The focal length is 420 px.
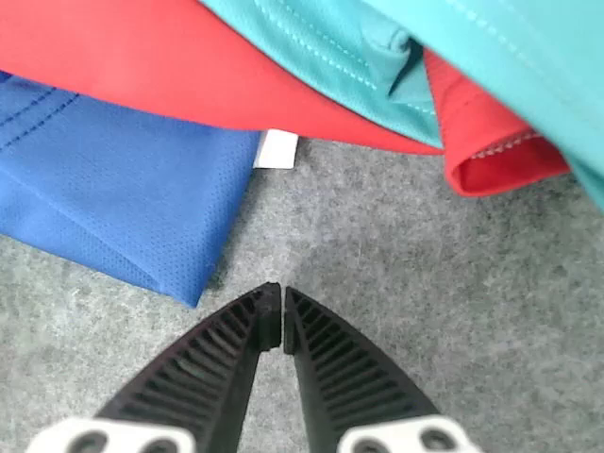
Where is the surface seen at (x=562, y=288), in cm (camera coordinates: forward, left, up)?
(12.6, -7.4, -1.8)

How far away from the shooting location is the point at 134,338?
14.6 centimetres

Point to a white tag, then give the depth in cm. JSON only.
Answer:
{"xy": [276, 150], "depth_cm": 13.6}

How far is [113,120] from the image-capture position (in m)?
0.15

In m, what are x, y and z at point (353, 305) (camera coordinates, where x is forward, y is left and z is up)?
(0.135, -0.013, -0.025)

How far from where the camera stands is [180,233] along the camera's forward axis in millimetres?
133

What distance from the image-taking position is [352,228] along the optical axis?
13.7cm

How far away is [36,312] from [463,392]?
0.15 meters

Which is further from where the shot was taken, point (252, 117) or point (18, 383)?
point (18, 383)

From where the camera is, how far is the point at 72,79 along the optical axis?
123 mm

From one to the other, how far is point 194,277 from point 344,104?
68 mm

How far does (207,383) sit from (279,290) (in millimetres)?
46

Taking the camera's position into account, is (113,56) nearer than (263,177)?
Yes

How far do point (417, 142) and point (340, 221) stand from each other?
35 millimetres

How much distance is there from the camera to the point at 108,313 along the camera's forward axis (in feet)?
0.49

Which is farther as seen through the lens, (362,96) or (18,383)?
(18,383)

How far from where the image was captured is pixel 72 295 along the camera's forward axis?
0.496 ft

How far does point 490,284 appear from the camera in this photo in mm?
129
